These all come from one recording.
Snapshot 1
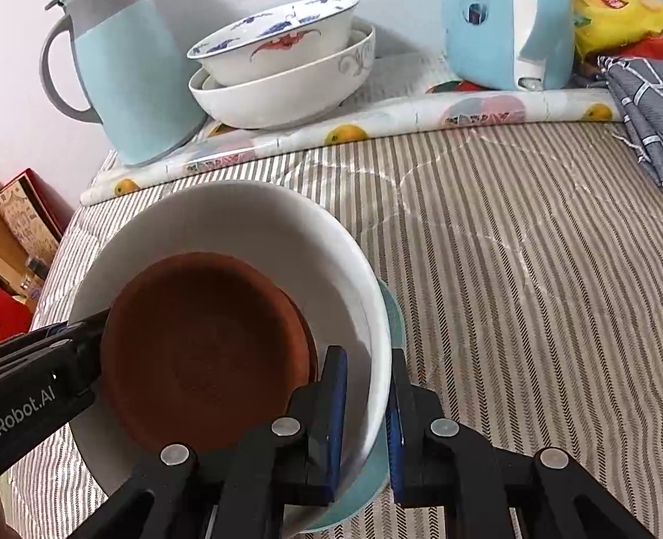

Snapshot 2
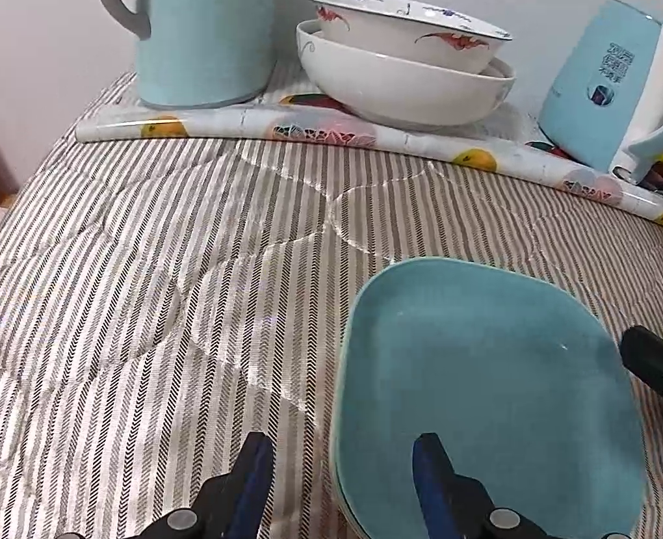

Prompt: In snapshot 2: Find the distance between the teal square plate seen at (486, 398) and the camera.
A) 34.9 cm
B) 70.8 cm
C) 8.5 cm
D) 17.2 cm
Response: D

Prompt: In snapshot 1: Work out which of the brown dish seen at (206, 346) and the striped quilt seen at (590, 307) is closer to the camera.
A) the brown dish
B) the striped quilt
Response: A

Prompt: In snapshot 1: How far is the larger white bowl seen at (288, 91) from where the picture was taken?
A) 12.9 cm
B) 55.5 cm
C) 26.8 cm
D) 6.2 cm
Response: C

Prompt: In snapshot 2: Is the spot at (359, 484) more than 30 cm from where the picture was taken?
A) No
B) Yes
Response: A

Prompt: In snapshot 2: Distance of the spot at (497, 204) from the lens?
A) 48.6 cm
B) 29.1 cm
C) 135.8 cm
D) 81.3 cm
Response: B

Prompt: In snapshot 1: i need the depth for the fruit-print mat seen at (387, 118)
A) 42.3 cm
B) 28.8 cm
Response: B

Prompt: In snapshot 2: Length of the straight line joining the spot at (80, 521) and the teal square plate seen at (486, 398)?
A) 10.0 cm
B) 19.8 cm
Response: B

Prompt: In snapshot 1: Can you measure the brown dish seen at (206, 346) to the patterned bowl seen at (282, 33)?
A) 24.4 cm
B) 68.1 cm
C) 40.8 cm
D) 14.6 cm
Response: A

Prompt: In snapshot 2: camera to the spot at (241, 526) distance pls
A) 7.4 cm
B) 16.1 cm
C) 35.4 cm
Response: A

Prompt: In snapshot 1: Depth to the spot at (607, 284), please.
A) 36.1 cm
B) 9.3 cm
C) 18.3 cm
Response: C

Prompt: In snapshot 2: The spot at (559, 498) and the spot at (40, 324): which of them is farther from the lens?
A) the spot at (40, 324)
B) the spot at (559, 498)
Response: A

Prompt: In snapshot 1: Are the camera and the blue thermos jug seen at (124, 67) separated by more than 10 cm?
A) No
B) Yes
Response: B

